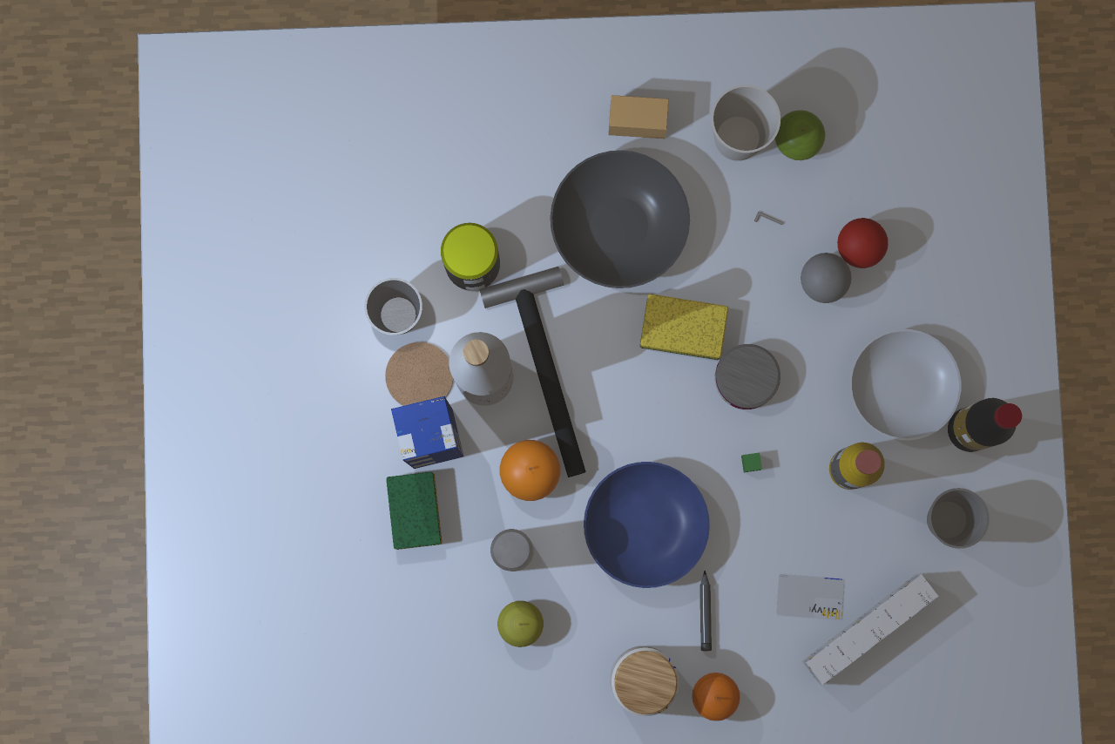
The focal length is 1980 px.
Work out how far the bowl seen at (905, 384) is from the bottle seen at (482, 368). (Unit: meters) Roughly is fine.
0.6
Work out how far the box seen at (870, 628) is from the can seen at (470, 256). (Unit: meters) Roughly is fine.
0.7
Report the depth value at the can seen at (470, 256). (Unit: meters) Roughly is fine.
2.5
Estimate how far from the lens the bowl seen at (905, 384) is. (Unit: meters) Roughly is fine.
2.6
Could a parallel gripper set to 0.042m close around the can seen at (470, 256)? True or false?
False
